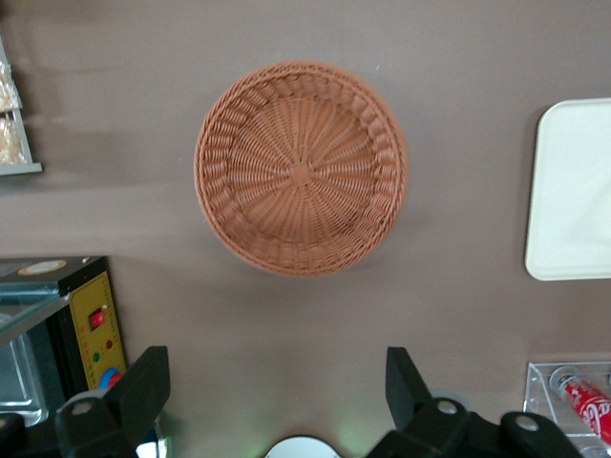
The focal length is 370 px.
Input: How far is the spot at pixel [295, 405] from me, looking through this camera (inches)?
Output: Looks like 26.3 inches.
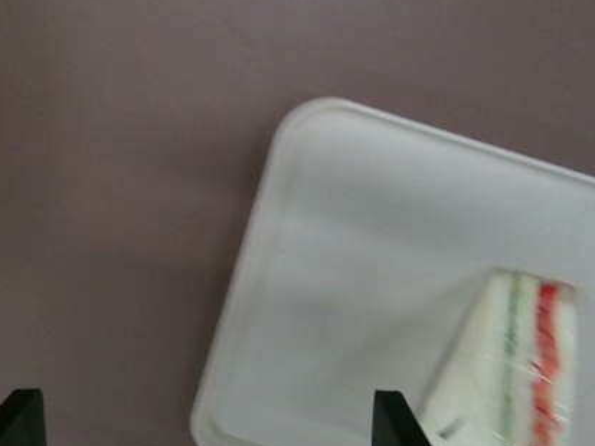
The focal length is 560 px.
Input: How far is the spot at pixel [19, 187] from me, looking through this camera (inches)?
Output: Looks like 13.8 inches.
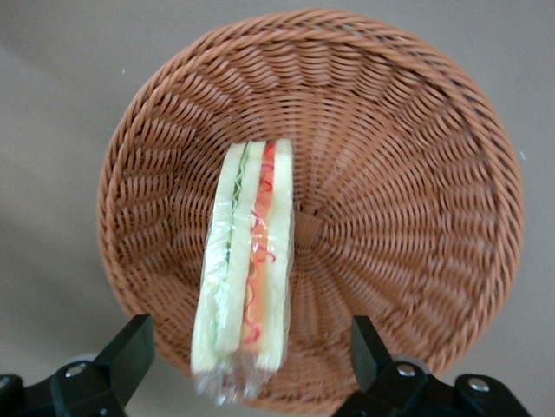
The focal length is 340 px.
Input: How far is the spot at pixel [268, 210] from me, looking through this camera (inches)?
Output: Looks like 8.3 inches.
